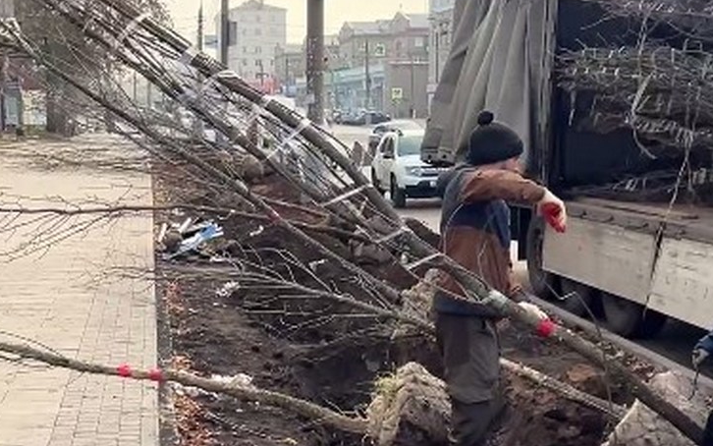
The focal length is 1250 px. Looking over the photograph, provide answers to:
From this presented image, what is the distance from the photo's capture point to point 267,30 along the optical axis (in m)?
76.8

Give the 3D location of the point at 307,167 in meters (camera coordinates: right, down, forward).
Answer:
(-0.24, -0.27, 6.07)

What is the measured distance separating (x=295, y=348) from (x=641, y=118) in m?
3.42

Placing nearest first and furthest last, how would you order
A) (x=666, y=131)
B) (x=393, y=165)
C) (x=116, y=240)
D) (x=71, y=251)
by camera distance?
(x=666, y=131) → (x=116, y=240) → (x=71, y=251) → (x=393, y=165)

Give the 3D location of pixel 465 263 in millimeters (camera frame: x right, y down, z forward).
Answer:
(522, 196, 6022)

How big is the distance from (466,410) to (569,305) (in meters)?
6.10

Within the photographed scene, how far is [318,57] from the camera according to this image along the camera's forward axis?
66.5 ft

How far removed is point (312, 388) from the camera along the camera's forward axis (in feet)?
30.5

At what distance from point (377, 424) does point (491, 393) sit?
0.92 metres

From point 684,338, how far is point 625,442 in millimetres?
5200

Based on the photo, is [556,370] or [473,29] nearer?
[556,370]

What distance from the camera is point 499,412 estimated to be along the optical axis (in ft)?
22.3

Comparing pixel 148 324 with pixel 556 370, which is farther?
pixel 148 324

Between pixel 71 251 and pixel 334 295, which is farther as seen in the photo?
pixel 71 251

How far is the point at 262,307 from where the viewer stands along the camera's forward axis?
9602 millimetres

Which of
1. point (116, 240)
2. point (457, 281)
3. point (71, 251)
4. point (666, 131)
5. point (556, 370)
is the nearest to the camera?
point (457, 281)

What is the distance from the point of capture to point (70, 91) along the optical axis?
19.0 feet

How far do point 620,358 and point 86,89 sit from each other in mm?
3382

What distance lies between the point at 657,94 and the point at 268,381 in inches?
148

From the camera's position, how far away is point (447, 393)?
20.8 feet

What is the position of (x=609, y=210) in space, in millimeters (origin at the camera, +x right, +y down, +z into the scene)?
(2130, -103, 10534)

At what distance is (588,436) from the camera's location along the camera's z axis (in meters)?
6.78

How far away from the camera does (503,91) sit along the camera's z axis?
11742mm
